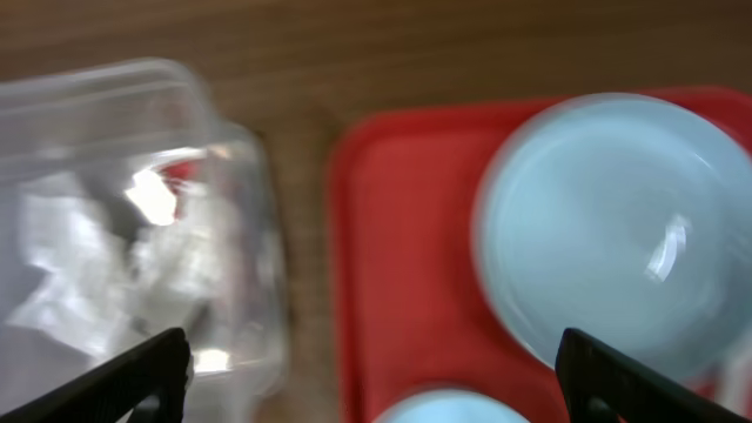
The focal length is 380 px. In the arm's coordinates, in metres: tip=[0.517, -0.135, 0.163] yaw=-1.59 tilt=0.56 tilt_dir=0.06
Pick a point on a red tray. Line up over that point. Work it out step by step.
Red tray: pixel (424, 338)
Where the gripper would land: (387, 286)
Offset right in the image ≈ 0.026 m
Offset up in the image ≈ -0.035 m
Image right, in the arm's axes = (cos(yaw), sin(yaw)) = (cos(-1.59), sin(-1.59)) = (-0.019, -1.000)
Image up, in the arm's axes = (-sin(yaw), cos(yaw)) = (1.000, -0.019)
Move = offset right * image right + offset up * image up = 0.026 * (-0.019, -1.000) + (-0.035) * (1.000, -0.019) = (-0.035, -0.025) m
Target = tip + move = (0.517, -0.135) + (-0.035, -0.025) = (0.482, -0.160) m
Length of the move = sqrt((-0.035)^2 + (-0.025)^2) = 0.043 m
Lined up already (within 0.02 m)? 0.043 >= 0.02, so no
